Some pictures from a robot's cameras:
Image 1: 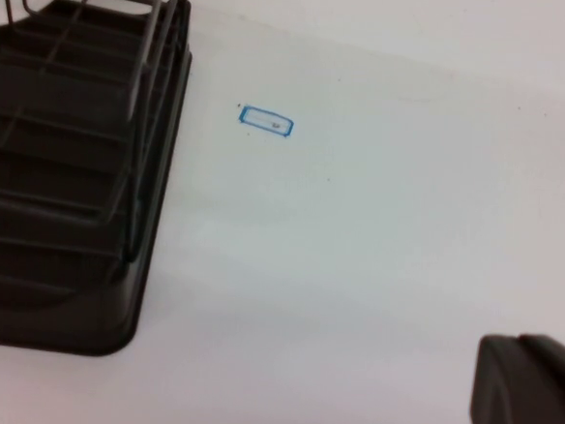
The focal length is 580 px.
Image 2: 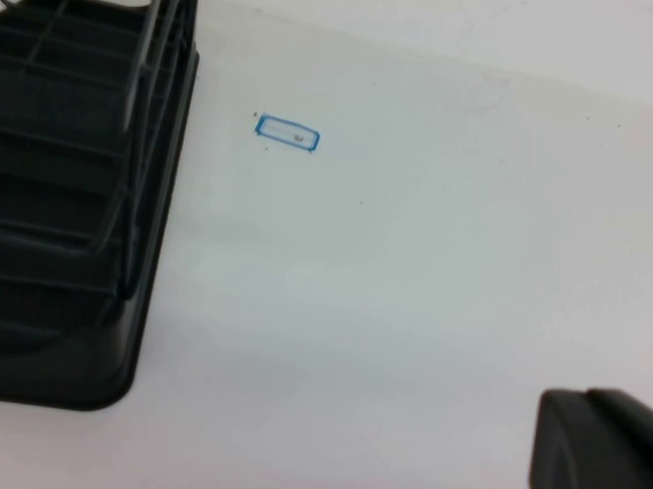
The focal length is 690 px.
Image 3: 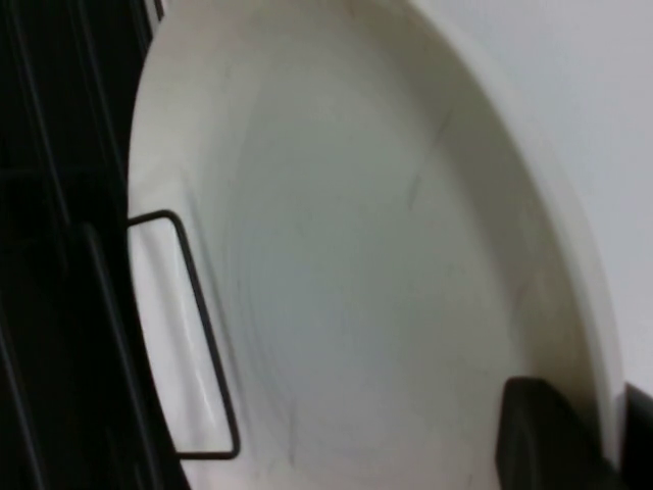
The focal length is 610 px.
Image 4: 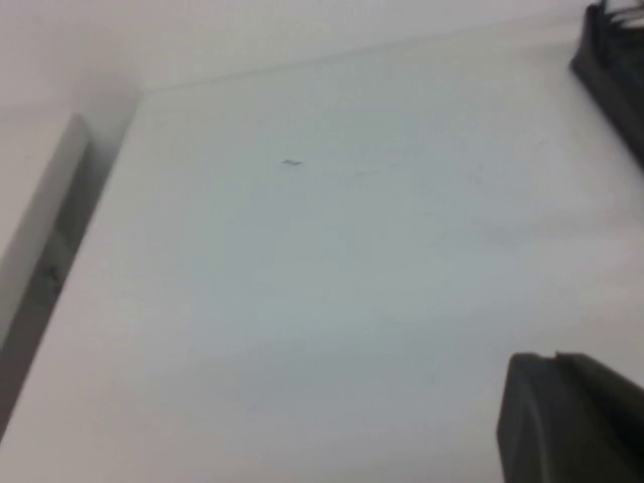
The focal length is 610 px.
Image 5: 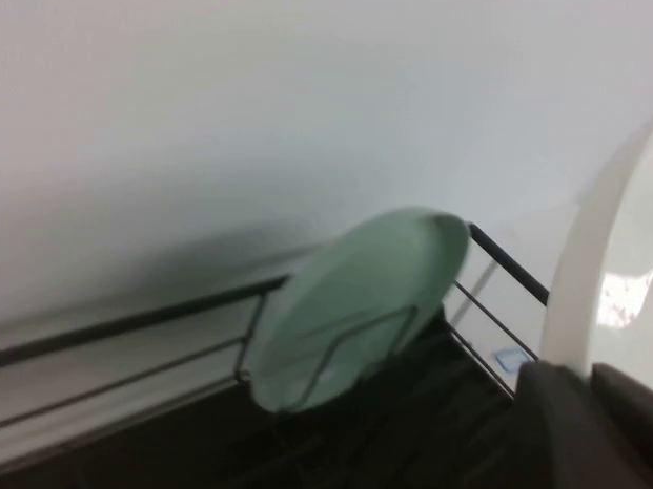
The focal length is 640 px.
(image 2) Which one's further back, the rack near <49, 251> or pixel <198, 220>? pixel <198, 220>
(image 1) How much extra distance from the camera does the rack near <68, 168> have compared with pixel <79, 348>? 6.4 cm
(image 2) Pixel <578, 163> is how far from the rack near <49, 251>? 39.8 cm
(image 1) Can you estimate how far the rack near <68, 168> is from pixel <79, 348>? 10.4 cm
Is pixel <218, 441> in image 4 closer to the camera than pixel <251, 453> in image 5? yep
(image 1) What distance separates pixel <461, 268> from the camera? 35.2 cm
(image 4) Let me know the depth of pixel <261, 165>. 45.7 cm
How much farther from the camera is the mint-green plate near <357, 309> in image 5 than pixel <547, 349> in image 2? 12.4 cm
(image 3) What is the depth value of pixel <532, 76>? 26.5 cm
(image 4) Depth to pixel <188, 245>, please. 40.1 cm
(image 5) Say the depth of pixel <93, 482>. 39.9 cm
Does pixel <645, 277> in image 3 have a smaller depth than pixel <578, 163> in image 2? yep
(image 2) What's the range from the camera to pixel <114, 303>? 22.8 cm
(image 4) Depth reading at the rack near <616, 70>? 42.7 cm
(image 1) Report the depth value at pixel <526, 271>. 36.8 cm
